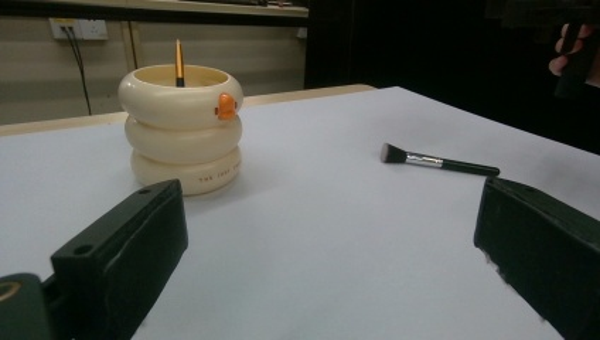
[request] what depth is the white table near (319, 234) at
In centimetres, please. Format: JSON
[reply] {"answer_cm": 25.9}
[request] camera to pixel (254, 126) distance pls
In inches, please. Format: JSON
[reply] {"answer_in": 17.2}
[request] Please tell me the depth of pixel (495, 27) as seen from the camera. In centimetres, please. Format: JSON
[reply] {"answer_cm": 97.4}
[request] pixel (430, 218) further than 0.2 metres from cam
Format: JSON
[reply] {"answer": true}
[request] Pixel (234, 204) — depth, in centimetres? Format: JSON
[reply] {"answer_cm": 28.0}
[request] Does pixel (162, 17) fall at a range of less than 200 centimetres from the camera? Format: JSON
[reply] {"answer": true}
